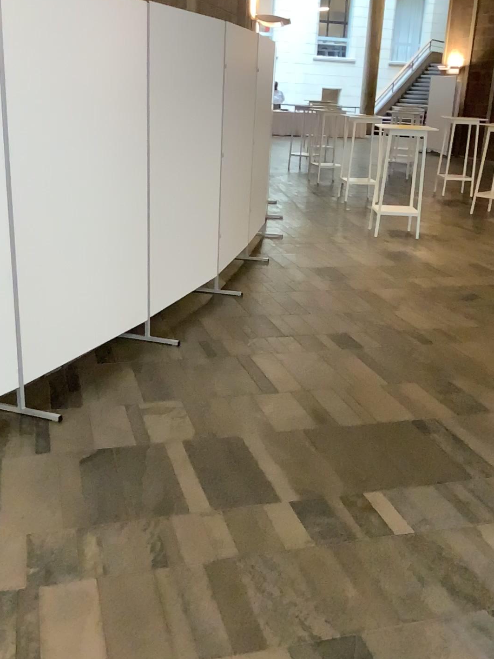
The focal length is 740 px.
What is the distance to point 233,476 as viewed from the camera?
310cm

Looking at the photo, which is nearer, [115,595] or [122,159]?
[115,595]

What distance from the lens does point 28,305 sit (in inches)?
137

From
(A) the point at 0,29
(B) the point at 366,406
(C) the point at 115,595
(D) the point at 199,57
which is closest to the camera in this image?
(C) the point at 115,595

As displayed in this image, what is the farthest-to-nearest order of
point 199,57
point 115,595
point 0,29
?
1. point 199,57
2. point 0,29
3. point 115,595

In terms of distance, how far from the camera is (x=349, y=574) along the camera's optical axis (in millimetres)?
2492

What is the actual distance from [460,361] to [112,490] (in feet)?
8.12

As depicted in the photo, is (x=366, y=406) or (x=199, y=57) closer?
(x=366, y=406)

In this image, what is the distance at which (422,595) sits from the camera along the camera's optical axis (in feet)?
7.85

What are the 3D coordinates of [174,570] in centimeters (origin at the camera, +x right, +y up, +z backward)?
(-24, -81, -248)

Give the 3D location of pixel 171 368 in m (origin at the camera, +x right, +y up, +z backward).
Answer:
(-0.43, -0.22, -4.24)

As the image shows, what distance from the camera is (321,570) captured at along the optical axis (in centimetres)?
251

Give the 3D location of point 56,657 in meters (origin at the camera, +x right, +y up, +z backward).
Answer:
(-0.54, -0.93, -2.09)

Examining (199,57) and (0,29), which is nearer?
(0,29)

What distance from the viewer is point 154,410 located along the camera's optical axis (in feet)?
12.1

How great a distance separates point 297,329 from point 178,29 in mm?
1993

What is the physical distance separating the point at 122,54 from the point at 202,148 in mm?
1161

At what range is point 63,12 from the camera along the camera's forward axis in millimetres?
3424

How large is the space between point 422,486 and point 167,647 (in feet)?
4.49

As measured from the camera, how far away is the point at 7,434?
11.1ft

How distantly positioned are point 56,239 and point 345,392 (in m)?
1.69

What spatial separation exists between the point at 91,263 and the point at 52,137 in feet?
2.37

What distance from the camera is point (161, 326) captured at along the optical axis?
16.1 ft
